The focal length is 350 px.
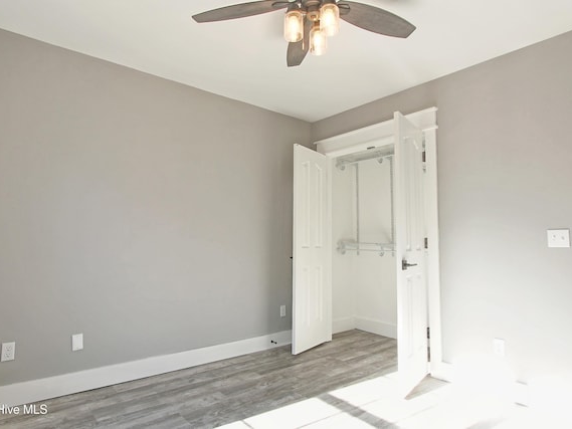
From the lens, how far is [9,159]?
7.79 feet

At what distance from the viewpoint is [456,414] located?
7.64ft

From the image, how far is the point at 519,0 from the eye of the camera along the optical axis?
2113 millimetres

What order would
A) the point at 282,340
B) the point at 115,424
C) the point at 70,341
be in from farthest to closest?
1. the point at 282,340
2. the point at 70,341
3. the point at 115,424

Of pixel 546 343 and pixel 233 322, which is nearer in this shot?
pixel 546 343

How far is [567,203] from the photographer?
2.38m

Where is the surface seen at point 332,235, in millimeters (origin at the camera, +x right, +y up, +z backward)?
(569, -261, -4371)

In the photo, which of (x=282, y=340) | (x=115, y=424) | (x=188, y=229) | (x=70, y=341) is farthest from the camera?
(x=282, y=340)

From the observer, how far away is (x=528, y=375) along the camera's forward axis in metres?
2.48

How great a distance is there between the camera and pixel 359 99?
3615 millimetres

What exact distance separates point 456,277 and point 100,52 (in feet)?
10.9

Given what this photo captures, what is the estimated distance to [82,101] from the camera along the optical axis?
2.68 meters

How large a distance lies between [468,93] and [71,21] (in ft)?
9.75

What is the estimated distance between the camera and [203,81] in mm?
3176

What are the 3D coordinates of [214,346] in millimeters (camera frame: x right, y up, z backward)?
(-672, -1236, -3289)

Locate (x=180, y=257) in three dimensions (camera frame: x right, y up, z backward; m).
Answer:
(-0.95, -0.39, -3.13)

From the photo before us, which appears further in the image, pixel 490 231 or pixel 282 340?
pixel 282 340

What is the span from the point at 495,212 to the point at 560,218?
0.40m

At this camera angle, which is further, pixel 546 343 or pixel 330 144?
pixel 330 144

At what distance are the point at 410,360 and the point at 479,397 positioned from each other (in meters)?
0.54

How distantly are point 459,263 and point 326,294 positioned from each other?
5.08 feet

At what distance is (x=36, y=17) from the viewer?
2.25 meters

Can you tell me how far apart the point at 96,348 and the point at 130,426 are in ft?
2.57
